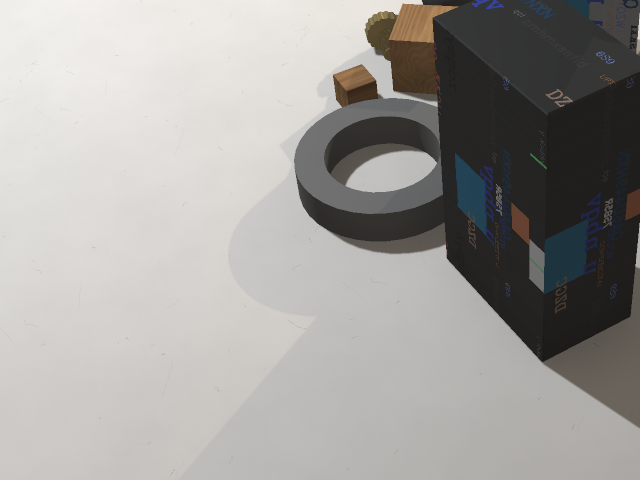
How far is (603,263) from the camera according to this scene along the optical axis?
634 mm

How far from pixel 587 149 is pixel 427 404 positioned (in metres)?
0.17

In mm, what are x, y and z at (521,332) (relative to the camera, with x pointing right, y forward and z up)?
(114, 672, -52)

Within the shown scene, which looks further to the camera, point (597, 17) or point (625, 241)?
point (597, 17)

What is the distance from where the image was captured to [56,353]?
0.71 meters

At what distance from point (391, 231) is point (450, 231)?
0.05m

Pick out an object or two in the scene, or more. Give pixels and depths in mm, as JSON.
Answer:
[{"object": "block", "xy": [354, 86], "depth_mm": 828}, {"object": "bolt", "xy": [380, 31], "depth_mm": 880}]

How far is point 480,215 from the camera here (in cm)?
65.6

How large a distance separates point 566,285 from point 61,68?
473 mm

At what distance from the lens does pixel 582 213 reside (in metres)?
0.60

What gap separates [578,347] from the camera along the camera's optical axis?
669mm

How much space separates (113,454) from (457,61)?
28.3 cm

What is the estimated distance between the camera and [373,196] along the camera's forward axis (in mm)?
743

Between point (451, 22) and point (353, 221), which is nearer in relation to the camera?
point (451, 22)

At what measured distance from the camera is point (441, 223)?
752 mm

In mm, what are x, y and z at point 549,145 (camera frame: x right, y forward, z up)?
(107, 554, 44)

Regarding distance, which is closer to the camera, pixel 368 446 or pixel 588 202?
pixel 588 202

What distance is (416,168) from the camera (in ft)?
2.60
